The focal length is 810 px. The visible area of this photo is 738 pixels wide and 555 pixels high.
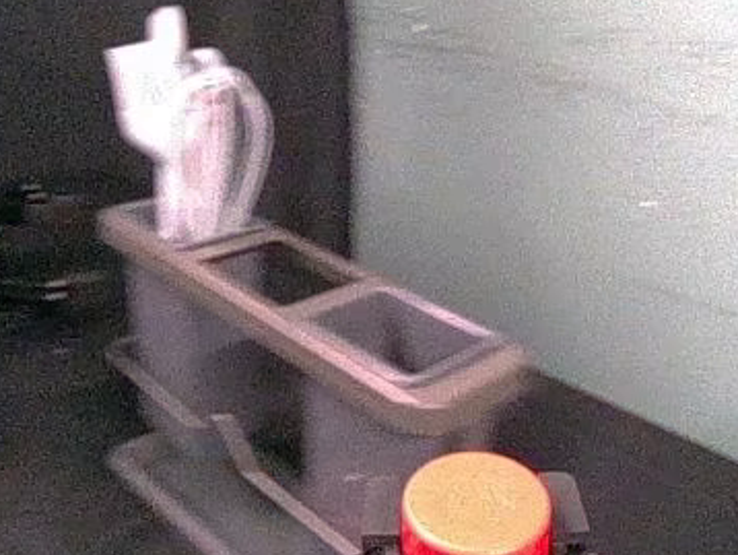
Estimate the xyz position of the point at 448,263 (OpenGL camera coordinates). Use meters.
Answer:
(0.103, 0.020, -1.042)

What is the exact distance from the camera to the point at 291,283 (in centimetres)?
39.6

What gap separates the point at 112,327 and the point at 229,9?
49.4cm

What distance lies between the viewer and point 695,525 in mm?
460

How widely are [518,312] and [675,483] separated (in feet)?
1.64

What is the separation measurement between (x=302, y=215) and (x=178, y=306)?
703mm

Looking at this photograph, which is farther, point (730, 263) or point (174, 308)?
point (730, 263)

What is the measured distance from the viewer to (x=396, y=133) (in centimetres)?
103.6

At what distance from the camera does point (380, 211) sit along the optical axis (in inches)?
43.36

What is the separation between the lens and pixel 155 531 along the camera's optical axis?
0.45 m

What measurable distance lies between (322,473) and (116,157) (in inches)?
29.80

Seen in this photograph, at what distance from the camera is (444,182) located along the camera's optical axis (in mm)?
1005

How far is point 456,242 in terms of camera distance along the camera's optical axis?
1.02m

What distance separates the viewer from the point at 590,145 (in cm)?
84.4

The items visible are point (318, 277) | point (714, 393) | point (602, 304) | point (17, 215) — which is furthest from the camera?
point (602, 304)

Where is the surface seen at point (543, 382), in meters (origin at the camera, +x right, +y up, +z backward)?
(0.127, -0.076, -0.594)

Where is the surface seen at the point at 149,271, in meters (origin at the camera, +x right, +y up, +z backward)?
(-0.109, 0.004, -0.414)

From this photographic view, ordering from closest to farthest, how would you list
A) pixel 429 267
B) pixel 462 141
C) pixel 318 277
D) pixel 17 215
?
pixel 318 277 < pixel 17 215 < pixel 462 141 < pixel 429 267

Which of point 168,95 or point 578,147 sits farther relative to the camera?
point 578,147

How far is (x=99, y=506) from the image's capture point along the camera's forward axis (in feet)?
1.52

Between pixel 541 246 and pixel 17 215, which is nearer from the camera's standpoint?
pixel 17 215

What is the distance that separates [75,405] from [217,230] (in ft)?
0.70

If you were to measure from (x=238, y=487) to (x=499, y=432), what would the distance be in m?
0.18
